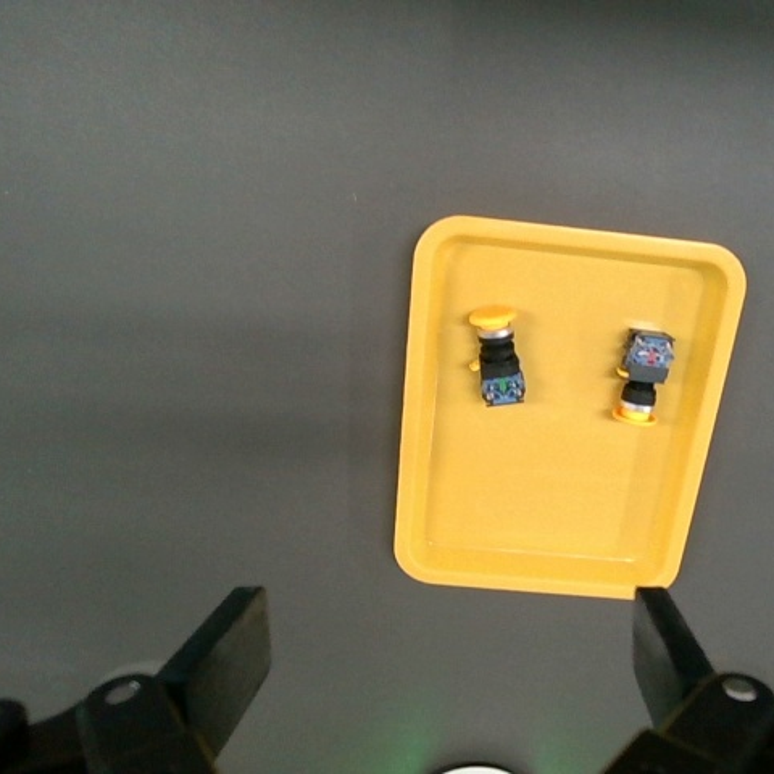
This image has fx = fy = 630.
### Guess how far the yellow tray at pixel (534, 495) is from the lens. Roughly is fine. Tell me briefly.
From the viewpoint of this photo, the yellow tray at pixel (534, 495) is 584 millimeters away.

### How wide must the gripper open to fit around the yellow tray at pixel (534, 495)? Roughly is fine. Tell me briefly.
For the yellow tray at pixel (534, 495), the width is 265 millimeters.

